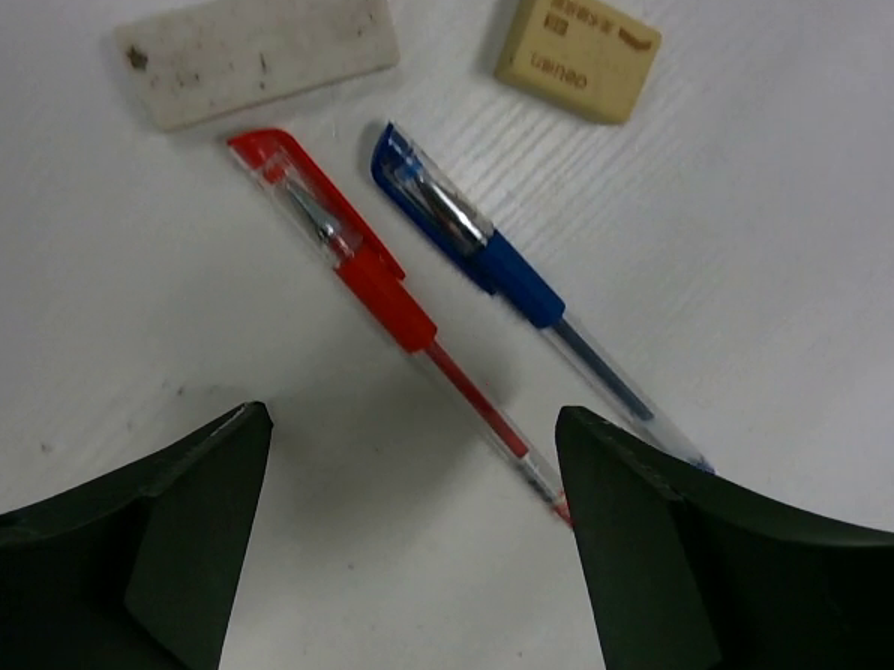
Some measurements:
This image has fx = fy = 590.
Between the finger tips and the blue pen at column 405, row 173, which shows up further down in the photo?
the finger tips
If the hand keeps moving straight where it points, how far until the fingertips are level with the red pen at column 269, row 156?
approx. 3.6 cm
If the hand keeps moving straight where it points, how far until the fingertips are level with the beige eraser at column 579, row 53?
approx. 5.5 cm
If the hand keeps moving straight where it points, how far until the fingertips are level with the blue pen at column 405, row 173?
approx. 3.9 cm
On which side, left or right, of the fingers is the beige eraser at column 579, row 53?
right
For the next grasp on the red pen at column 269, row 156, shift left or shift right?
left
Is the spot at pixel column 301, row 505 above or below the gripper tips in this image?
below
